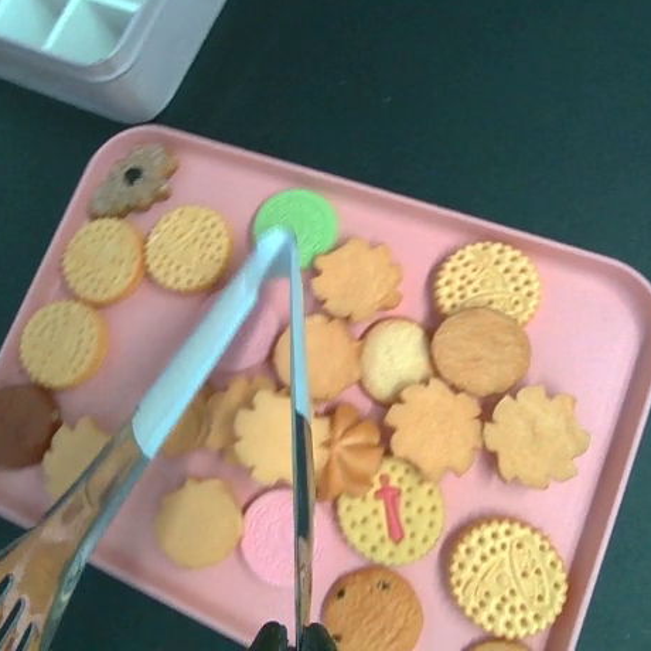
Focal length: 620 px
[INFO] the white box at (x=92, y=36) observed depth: 0.331 m
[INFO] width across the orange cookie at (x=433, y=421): 0.040 m
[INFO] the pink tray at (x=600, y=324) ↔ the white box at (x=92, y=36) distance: 0.298 m
